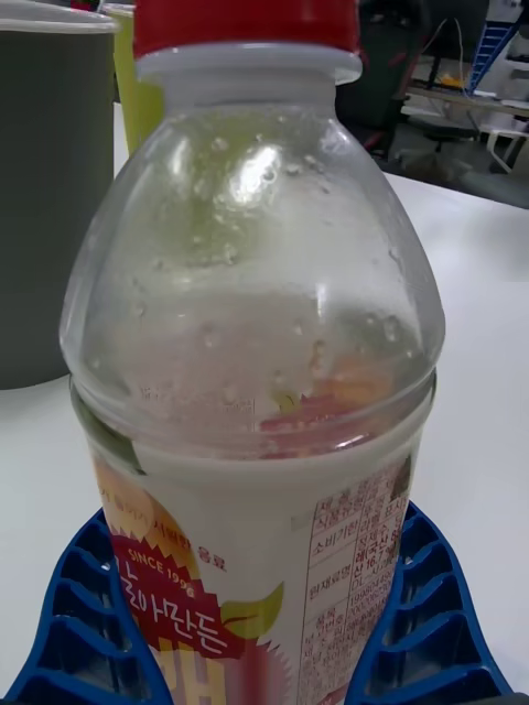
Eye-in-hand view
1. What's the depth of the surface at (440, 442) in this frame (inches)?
13.2 inches.
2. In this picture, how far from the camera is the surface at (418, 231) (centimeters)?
67.2 centimeters.
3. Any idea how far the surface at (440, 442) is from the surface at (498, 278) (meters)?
0.344 meters.
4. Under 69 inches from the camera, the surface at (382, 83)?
No.
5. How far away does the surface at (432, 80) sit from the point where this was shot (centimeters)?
349.4 centimeters.
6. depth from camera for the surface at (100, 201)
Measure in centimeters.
28.9 centimeters.
